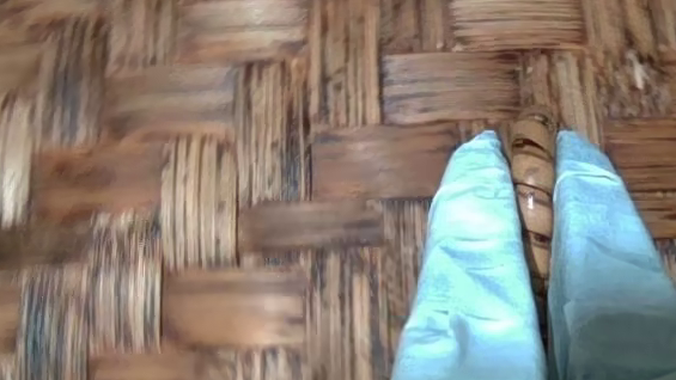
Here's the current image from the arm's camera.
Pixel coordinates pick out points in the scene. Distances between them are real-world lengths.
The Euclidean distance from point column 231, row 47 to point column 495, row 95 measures 55 mm.
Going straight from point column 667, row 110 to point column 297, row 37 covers 78 mm.
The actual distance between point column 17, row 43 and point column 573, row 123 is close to 114 mm.
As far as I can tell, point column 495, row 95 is 154 mm from the camera.
